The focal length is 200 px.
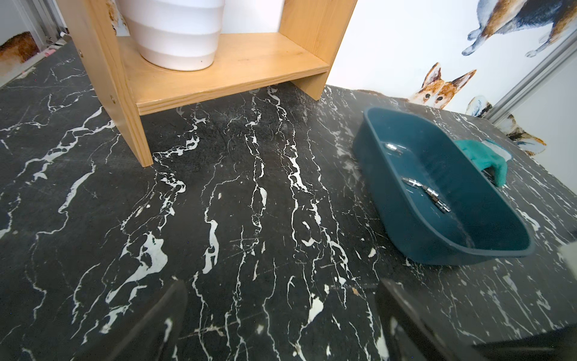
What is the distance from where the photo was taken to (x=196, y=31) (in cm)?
22.1

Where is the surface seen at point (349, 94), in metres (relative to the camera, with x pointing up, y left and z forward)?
(0.193, -0.171, 0.511)

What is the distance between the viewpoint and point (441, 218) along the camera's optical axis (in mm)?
307

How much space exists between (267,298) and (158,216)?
136 millimetres

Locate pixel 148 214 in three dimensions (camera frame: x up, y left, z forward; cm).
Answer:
(-3.7, 13.9, 21.0)

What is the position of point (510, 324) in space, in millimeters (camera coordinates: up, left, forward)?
(-159, -262, 231)

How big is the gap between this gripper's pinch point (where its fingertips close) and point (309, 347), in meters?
0.119

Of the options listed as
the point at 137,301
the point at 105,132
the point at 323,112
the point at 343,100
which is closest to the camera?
the point at 137,301

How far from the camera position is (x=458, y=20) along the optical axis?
1.553 ft

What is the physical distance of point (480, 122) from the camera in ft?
2.019

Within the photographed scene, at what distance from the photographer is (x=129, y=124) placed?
0.201m

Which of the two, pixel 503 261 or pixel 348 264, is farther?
pixel 503 261

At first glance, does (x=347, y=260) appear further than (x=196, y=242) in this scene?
Yes

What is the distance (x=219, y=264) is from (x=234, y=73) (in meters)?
0.233

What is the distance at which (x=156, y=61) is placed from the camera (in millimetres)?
238

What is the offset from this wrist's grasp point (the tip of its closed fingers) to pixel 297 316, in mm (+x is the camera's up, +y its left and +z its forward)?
(-70, -14, 89)

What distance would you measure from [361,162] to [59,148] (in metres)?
0.395

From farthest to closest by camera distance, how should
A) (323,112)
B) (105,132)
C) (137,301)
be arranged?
(323,112) → (105,132) → (137,301)

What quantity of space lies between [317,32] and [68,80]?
1.372 feet

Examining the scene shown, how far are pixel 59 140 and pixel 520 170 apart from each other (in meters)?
0.870

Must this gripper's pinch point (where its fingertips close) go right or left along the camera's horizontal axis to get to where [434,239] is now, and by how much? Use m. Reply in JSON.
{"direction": "right", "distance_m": 0.155}

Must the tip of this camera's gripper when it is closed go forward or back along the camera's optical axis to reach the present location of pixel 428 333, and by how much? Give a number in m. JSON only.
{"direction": "back", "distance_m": 0.028}

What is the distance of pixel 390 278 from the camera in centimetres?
23.0

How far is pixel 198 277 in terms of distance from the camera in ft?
0.606

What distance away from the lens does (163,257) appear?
188 millimetres

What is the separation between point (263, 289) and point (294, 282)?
3.2 cm
